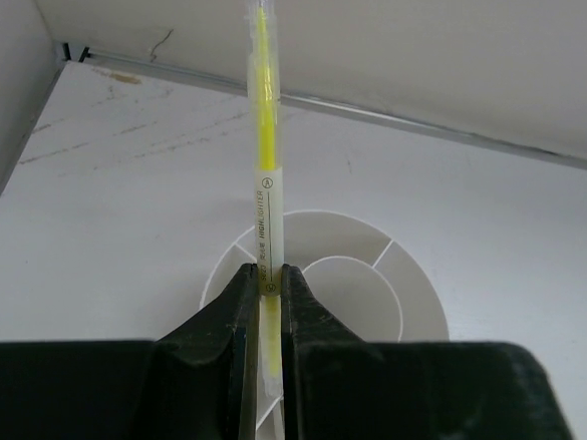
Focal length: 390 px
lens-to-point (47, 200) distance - 12.3 inches
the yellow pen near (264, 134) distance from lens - 4.6 inches
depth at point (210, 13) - 14.7 inches
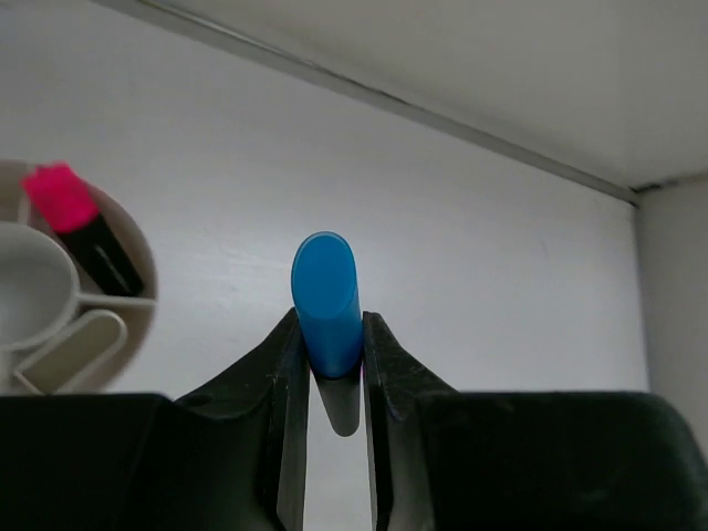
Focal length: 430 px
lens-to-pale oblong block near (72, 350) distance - 10.4 inches
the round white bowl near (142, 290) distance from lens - 10.7 inches
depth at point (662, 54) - 17.5 inches
